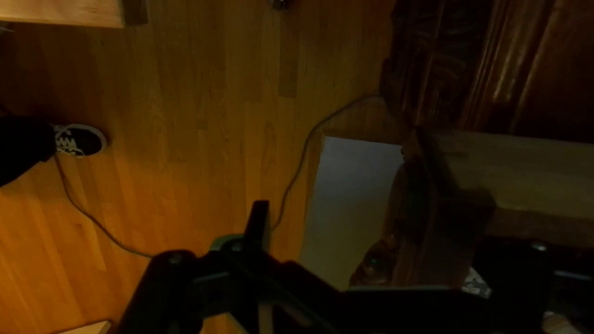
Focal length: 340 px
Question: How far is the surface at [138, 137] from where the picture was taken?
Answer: 1.227 m

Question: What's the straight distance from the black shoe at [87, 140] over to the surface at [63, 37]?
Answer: 0.348 m

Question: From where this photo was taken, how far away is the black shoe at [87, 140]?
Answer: 1.230 m

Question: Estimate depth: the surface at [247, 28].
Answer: 0.985 m

